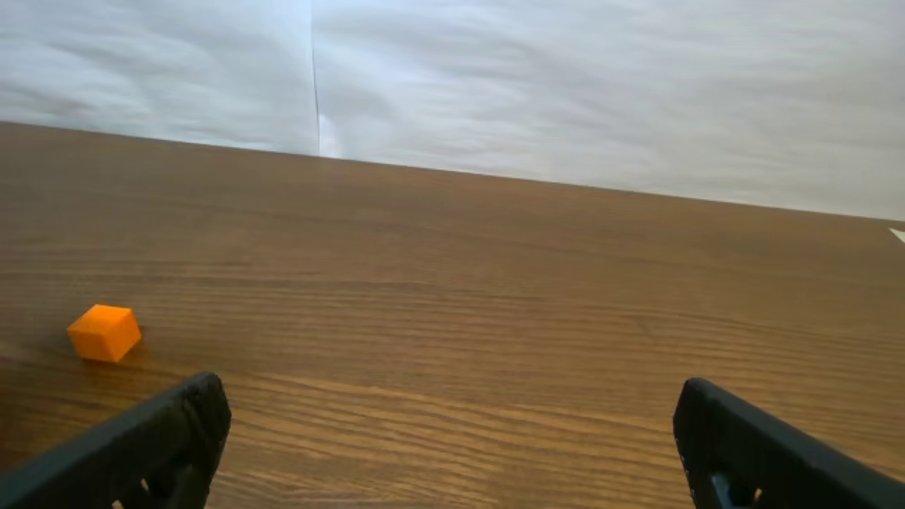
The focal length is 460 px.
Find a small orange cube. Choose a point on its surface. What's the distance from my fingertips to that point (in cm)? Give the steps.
Where the fingertips would meet: pixel (451, 401), depth ≈ 9.9 cm
Small orange cube: pixel (105, 334), depth ≈ 30.2 cm
Forward = object depth - fingertip depth = 30.2 - 9.9 = 20.3 cm
Right of the fingertips ≈ -22.7 cm
Down from the fingertips ≈ 1.9 cm
Total distance = sqrt(forward^2 + right^2 + down^2) = sqrt(20.3^2 + (-22.7)^2 + 1.9^2) = 30.5 cm
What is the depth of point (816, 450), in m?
0.07
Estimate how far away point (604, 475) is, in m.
0.27
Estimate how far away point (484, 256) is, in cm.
46.2
